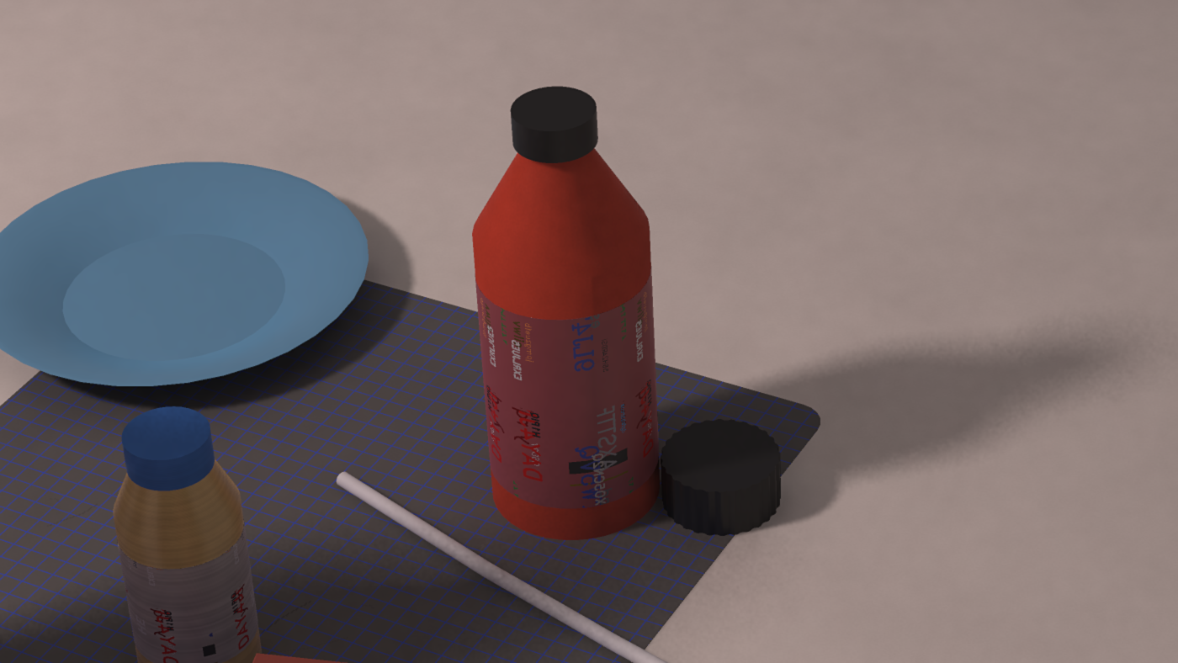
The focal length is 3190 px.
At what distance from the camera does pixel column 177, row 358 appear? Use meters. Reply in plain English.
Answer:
Its depth is about 1.28 m.
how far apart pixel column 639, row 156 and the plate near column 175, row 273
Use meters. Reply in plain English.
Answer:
Around 0.21 m.
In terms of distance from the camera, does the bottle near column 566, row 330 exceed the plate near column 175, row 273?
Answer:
no
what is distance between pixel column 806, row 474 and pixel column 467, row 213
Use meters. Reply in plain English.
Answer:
Somewhere around 0.23 m.
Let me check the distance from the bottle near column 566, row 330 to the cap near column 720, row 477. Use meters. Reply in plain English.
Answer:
About 0.09 m apart.
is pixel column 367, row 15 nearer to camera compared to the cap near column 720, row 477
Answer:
no
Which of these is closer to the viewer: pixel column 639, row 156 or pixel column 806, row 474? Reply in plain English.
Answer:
Pixel column 806, row 474, I think.
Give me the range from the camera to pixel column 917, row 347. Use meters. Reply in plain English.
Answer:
Maybe 1.27 m.
